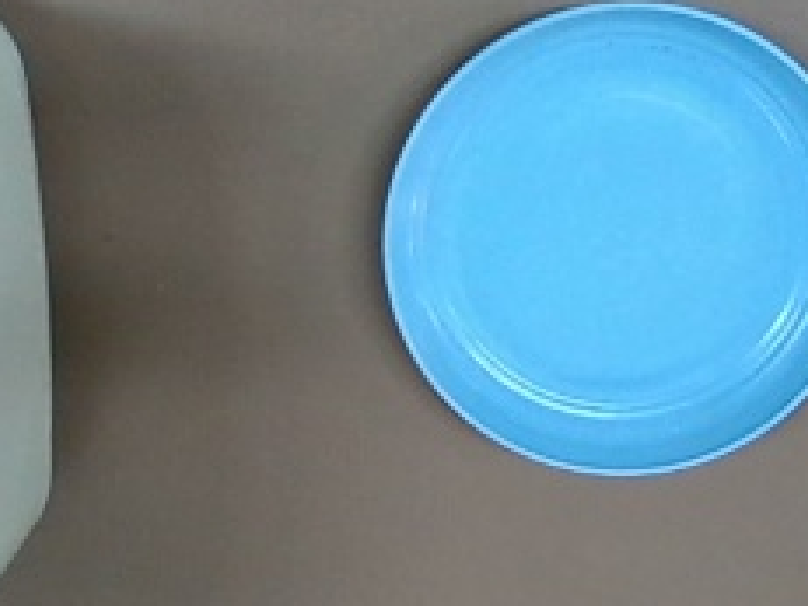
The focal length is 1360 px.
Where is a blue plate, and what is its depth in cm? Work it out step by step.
Pixel: (631, 190)
Opposite edges: (627, 5), (627, 474)
Apparent span = 474 − 5 = 469 px
Physical span ≈ 19.7 cm
Distance from the camera = focal length × physical span / apparent span = 1360 × 19.7 / 469 = 57.1 cm
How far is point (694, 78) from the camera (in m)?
0.552
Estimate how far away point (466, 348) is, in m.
0.570
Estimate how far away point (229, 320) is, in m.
0.579
